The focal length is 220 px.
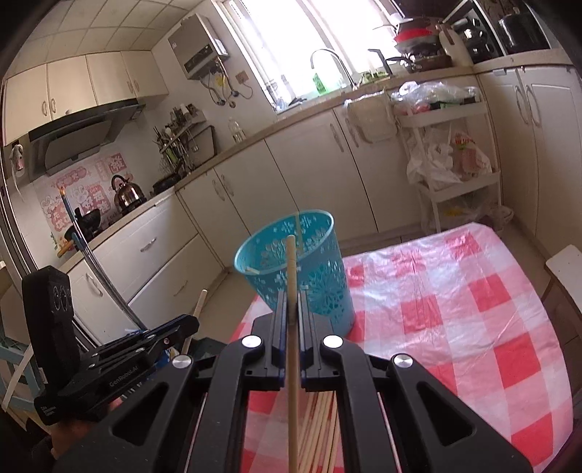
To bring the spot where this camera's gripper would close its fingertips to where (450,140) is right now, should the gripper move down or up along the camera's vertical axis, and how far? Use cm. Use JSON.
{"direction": "up", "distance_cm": 38.3}

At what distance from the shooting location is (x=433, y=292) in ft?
0.897

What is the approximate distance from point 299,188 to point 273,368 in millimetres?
1106

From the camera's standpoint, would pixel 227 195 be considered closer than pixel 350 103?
No

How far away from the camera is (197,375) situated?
0.065 meters

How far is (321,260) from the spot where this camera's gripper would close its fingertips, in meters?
0.104

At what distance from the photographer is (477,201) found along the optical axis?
693mm

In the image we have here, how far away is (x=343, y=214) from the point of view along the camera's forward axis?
1134 mm

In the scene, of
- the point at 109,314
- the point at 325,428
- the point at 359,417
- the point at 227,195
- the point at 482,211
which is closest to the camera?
the point at 359,417

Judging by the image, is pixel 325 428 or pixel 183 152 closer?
pixel 325 428

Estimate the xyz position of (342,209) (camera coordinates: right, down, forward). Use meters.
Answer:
(0.252, -0.177, 1.116)

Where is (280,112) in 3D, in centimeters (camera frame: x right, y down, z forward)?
(-8.4, -94.3, 140.9)

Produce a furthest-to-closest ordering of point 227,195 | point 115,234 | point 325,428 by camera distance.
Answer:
1. point 227,195
2. point 115,234
3. point 325,428

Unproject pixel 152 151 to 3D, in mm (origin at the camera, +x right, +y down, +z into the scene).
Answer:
(-1309, -863, 1658)

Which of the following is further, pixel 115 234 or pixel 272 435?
pixel 115 234

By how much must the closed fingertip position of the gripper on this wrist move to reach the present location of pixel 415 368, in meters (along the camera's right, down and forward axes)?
(0.041, 0.006, -0.070)

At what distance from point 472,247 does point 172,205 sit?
5.004 feet

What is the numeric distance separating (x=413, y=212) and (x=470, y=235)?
0.748m

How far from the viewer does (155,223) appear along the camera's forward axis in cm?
118.3

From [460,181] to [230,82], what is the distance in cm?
163.7

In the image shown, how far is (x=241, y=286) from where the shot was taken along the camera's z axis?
1.436 meters

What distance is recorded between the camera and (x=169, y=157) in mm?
1645

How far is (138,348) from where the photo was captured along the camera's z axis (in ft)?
0.403

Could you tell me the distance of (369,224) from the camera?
3.665 feet

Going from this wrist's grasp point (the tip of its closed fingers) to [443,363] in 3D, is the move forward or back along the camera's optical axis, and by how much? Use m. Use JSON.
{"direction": "forward", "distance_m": 0.054}

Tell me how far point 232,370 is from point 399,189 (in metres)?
1.074

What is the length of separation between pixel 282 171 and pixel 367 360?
1.112 meters
